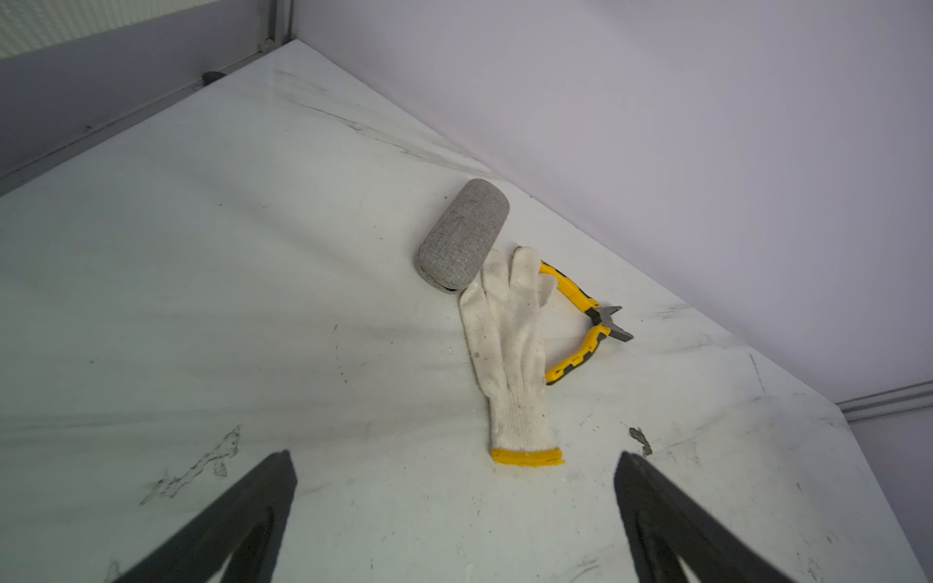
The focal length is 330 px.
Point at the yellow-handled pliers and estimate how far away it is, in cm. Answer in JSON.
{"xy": [604, 329], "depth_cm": 37.7}
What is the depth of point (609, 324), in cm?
39.0
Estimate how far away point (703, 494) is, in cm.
34.7
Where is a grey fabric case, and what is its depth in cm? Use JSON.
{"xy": [455, 248], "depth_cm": 30.5}
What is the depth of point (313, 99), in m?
0.366
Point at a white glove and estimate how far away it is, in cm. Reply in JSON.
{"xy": [500, 304], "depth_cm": 33.1}
